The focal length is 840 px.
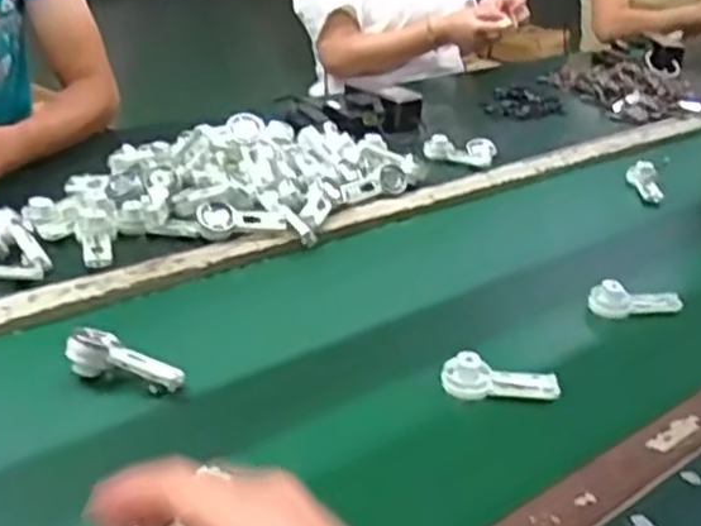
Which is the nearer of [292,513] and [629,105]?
[292,513]

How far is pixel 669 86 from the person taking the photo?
4.978ft

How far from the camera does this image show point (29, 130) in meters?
0.972

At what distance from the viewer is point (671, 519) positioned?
56.3cm

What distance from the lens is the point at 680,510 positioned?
573 millimetres

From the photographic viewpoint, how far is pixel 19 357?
0.688 m

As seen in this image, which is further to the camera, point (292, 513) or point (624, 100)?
point (624, 100)

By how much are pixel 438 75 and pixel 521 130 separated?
0.347m

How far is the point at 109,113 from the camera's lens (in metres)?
1.141

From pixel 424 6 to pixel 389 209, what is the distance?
775 mm

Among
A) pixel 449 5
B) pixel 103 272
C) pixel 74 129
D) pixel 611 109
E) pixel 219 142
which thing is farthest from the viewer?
pixel 449 5

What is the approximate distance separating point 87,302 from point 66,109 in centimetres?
40.7

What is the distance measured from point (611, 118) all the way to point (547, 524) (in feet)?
3.253

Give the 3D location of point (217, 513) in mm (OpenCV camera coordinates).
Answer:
(-56, 105, 358)

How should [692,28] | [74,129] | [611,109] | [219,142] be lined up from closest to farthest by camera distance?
1. [219,142]
2. [74,129]
3. [611,109]
4. [692,28]

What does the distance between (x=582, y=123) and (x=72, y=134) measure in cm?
82.6

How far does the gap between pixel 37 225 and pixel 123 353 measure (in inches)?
10.38

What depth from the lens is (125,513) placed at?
1.226 feet

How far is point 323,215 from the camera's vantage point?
932 millimetres

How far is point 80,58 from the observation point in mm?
1169

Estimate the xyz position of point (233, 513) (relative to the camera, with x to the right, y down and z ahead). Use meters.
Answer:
(-0.049, 0.105, 0.357)

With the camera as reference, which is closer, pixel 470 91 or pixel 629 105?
pixel 629 105

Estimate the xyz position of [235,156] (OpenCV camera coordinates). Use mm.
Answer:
(-130, -122, 958)
